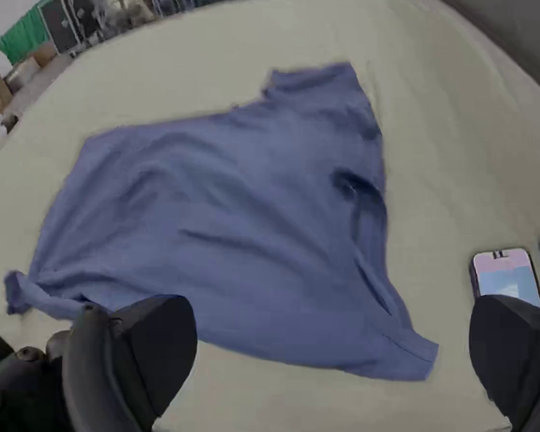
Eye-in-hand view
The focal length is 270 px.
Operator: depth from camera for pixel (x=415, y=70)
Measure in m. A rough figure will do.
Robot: about 0.45 meters
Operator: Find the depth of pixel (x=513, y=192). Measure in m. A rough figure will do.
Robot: about 0.26 meters
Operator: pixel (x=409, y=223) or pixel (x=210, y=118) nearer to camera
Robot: pixel (x=409, y=223)
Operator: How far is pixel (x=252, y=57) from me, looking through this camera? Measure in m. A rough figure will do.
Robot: about 0.61 meters
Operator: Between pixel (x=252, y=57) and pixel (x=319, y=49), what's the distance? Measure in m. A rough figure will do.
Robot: about 0.17 meters
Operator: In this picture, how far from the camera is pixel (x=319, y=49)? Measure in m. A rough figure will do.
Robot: about 0.57 meters
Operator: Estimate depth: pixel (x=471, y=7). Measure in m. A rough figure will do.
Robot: about 0.52 meters
